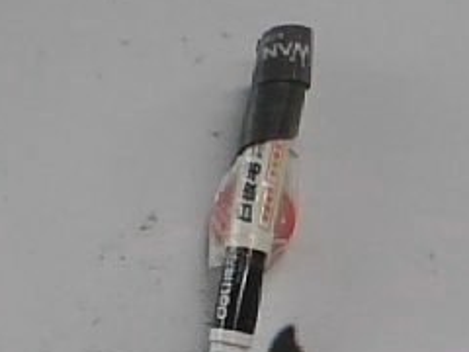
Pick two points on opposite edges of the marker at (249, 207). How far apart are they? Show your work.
True span ≈ 2.8 cm
Edge pixels: (215, 203), (294, 214)
Span in pixels = √((294 − 215)² + (214 − 203)²) = 80 px
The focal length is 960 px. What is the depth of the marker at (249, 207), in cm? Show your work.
Depth = focal length × true span / span in pixels = 960 × 2.8 / 80 = 33.6 cm
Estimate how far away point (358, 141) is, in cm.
35.2
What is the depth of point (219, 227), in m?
0.332
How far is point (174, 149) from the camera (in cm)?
35.3
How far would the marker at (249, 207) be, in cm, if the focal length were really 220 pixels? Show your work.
Depth = focal length × true span / span in pixels = 220 × 2.8 / 80 = 7.7 cm
